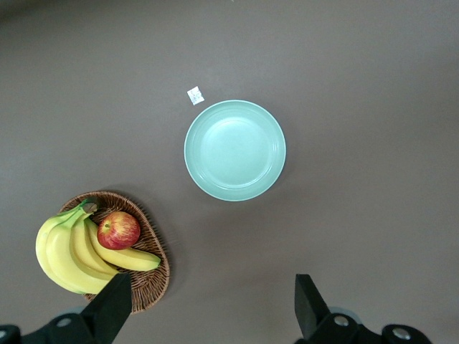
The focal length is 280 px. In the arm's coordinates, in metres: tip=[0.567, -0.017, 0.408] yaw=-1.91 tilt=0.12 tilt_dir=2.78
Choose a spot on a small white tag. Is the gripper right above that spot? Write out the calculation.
Small white tag: at (194, 95)
Where the gripper would land: (227, 164)
Offset right in the picture ≈ -0.061 m
Offset up in the picture ≈ 0.137 m
Picture right, in the arm's axes = (cos(yaw), sin(yaw)) = (cos(-1.91), sin(-1.91)) = (-0.333, -0.943)
Picture up, in the arm's axes = (-sin(yaw), cos(yaw)) = (0.943, -0.333)
Move = offset right × picture right + offset up × picture up = -0.061 × (-0.333, -0.943) + 0.137 × (0.943, -0.333) = (0.150, 0.012) m
New position = tip + move = (0.567, -0.017) + (0.150, 0.012) = (0.717, -0.005) m
Length of the move = √(0.150² + 0.012²) = 0.150 m
Lined up (within 0.02 m)? 0.150 ≥ 0.02, so no
